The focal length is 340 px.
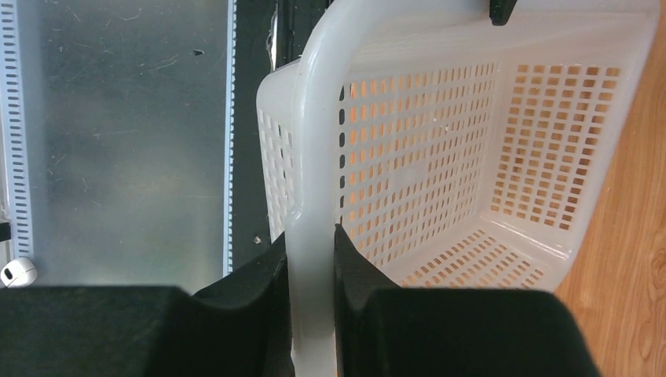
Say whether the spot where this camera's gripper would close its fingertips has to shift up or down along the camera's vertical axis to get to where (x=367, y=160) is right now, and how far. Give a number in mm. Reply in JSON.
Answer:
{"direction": "up", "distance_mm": 36}

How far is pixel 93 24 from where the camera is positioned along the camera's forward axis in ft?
1.535

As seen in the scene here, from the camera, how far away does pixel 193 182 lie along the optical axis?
46.9 cm

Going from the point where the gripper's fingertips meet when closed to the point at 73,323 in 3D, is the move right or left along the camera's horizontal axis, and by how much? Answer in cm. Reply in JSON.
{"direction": "left", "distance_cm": 1.9}

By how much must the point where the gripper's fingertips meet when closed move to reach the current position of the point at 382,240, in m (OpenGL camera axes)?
(0.046, -0.021, -0.106)

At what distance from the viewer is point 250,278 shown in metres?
0.085

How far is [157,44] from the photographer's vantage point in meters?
0.452

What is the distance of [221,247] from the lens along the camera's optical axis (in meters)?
0.474

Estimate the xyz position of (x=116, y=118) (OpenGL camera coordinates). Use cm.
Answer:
(-30.5, 9.8, -47.9)

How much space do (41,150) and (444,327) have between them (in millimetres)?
664

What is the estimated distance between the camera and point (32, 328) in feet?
0.104

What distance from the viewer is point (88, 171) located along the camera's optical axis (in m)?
0.500

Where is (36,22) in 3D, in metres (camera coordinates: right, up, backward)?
(-0.425, 0.238, -0.486)

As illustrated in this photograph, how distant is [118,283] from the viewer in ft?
1.698

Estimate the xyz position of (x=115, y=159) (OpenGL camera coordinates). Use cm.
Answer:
(-31.4, 4.0, -48.9)

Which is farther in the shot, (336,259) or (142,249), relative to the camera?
(142,249)

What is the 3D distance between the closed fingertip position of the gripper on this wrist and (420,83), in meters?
0.134

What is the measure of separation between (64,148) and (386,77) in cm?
52.9

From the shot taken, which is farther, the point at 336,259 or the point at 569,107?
the point at 569,107

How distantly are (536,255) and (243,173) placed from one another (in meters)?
0.351

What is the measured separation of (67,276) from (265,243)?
0.349 m

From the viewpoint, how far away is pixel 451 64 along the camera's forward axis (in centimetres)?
23.7

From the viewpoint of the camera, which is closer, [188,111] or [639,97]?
[639,97]

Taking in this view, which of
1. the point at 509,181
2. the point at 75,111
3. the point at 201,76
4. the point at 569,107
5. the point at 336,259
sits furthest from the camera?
the point at 75,111

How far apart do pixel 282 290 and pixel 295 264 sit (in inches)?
0.75

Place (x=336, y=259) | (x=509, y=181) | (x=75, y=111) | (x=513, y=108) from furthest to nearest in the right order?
1. (x=75, y=111)
2. (x=509, y=181)
3. (x=513, y=108)
4. (x=336, y=259)
